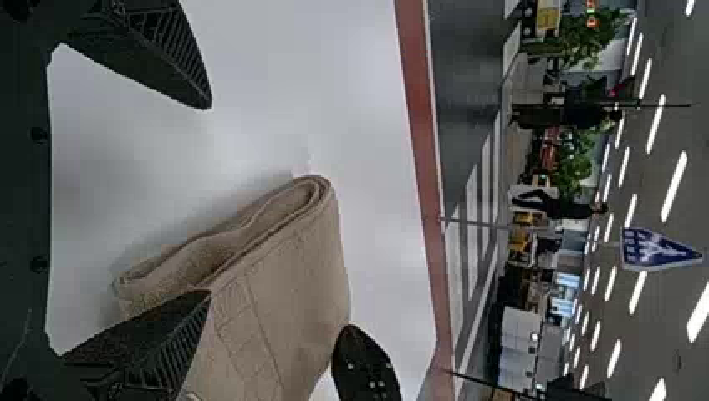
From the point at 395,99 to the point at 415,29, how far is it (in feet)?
7.777

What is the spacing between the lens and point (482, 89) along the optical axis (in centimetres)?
468.9

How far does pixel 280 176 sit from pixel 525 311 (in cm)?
814.3

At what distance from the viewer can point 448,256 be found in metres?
4.106

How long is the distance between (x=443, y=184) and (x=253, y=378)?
11.446 feet

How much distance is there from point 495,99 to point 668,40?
458.2 centimetres

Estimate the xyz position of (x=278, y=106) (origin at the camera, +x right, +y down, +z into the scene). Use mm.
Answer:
(-65, -80, 310)

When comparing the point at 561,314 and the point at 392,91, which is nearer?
the point at 392,91

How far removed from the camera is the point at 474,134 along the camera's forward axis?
452.3 centimetres

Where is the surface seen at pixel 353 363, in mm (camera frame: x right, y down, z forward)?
(-1, 152, 334)

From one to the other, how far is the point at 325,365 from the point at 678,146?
23.992 feet

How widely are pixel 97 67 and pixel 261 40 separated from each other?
0.415 ft

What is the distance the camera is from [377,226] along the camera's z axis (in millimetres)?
512

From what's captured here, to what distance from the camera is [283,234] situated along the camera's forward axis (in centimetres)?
28.5

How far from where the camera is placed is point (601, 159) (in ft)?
29.479

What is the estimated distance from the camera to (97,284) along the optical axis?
0.200 m

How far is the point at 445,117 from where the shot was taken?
344.1 centimetres

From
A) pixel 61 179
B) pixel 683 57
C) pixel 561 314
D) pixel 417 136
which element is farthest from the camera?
pixel 561 314

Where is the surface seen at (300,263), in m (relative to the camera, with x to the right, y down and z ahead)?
(-0.046, 0.054, 0.305)

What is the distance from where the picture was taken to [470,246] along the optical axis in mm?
5126

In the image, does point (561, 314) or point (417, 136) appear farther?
point (561, 314)

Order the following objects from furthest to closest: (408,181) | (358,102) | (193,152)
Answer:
1. (408,181)
2. (358,102)
3. (193,152)

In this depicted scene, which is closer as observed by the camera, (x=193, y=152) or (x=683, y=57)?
(x=193, y=152)
